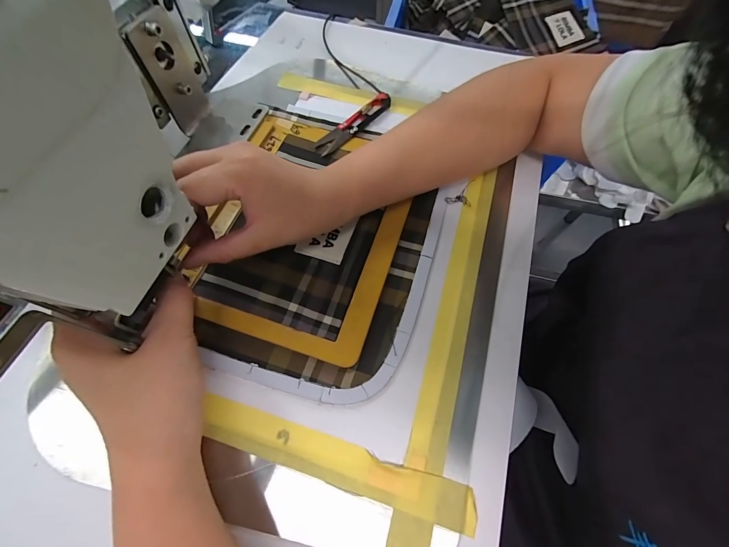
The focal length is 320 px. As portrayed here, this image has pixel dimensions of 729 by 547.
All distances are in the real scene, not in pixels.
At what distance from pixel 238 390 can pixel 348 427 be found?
0.260 ft

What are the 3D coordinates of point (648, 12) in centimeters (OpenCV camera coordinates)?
(124.4, -114.4, 139.3)

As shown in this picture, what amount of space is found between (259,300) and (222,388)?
67 millimetres

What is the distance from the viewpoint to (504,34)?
51.2cm

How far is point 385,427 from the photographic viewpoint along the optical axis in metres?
0.208

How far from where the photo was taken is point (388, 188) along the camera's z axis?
9.76 inches

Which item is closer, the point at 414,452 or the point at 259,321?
the point at 414,452

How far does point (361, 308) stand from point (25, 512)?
26.9 centimetres

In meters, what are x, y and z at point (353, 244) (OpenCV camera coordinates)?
(-0.010, -0.024, 0.267)

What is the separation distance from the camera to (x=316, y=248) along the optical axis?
0.265 meters

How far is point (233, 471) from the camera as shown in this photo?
196mm

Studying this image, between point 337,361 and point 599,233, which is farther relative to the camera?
point 599,233

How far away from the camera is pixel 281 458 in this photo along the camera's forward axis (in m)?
0.199

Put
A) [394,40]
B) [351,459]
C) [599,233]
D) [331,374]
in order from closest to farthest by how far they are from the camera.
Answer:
1. [351,459]
2. [331,374]
3. [394,40]
4. [599,233]

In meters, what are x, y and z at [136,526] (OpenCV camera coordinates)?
(-0.102, 0.113, 0.141)

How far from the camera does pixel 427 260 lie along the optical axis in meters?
0.262

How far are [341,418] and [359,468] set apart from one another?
3.1 centimetres

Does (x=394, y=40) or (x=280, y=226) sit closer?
(x=280, y=226)

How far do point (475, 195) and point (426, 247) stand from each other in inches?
2.83

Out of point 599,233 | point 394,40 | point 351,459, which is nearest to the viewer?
point 351,459

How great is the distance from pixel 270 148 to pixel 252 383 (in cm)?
21.9

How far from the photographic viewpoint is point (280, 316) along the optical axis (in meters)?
0.239

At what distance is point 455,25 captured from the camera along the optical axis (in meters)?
0.540
